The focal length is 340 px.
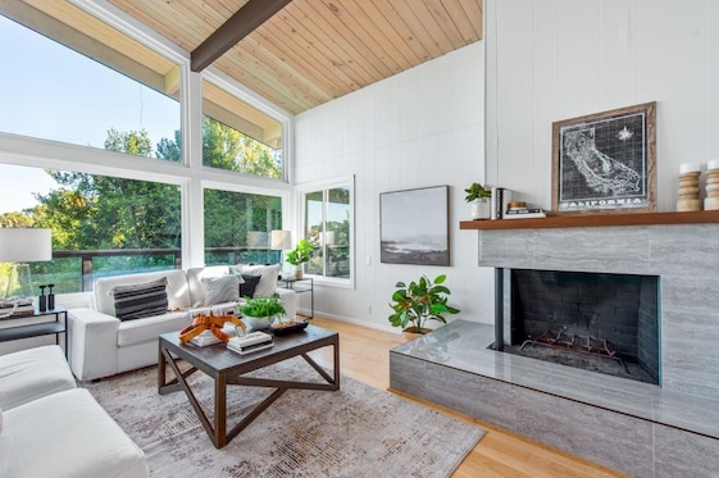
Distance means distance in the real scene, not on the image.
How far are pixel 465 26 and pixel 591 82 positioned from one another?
1570 millimetres

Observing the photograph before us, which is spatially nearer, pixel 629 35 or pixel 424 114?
pixel 629 35

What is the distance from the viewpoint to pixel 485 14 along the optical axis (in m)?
3.03

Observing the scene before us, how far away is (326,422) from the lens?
2.21m

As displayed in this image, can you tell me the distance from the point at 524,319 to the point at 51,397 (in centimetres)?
325

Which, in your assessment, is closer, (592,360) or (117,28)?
(592,360)

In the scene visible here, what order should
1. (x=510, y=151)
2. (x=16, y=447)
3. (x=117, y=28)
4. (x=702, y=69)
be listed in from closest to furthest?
(x=16, y=447) → (x=702, y=69) → (x=510, y=151) → (x=117, y=28)

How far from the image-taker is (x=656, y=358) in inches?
89.2

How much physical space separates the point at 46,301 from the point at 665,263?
4.85 m

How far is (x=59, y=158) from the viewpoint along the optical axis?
10.9ft

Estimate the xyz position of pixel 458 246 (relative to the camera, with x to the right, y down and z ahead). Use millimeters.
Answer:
(1084, 91, 3859)

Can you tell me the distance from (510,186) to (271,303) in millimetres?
2142

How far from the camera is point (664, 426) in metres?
1.78

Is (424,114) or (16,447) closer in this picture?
(16,447)

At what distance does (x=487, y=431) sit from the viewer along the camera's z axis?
2.20 meters

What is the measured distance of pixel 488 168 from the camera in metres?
3.00

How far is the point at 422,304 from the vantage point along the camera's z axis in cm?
367

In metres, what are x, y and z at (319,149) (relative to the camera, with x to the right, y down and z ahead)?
(-0.64, -1.39, 5.27)

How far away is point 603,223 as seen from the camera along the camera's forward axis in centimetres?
234

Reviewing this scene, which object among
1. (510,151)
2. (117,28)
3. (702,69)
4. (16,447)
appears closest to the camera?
(16,447)

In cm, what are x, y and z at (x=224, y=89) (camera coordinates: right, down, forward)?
(-198, -218, 488)

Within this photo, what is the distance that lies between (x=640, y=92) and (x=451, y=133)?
1733 millimetres

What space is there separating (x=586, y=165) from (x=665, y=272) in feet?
2.79
